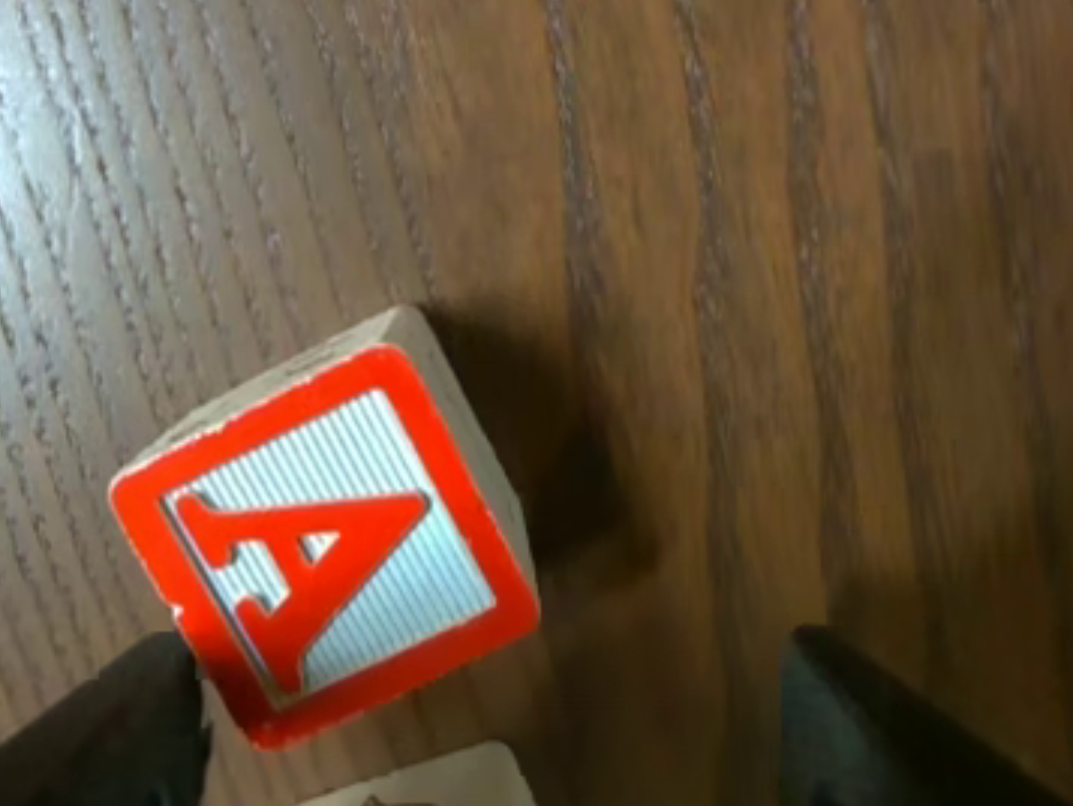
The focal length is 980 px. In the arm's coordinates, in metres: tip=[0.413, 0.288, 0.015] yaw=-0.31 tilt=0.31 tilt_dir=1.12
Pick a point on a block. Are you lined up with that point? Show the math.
Block: pixel (320, 518)
Going straight down, the gripper lands at: (465, 609)
Error right in the picture: about -0.013 m
Error up in the picture: about 0.021 m
Picture right, in the arm's axes = (cos(yaw), sin(yaw)) = (cos(-0.31), sin(-0.31)) = (0.952, -0.305)
Picture up, in the arm's axes = (-sin(yaw), cos(yaw)) = (0.305, 0.952)
Move = error right * picture right + error up * picture up = -0.013 * (0.952, -0.305) + 0.021 * (0.305, 0.952) = (-0.006, 0.024) m
New position = tip + move = (0.413, 0.288) + (-0.006, 0.024) = (0.407, 0.312) m
Distance to move = sqrt((-0.006)^2 + 0.024^2) = 0.025 m
Lined up (within 0.02 m)? 0.025 >= 0.02, so no
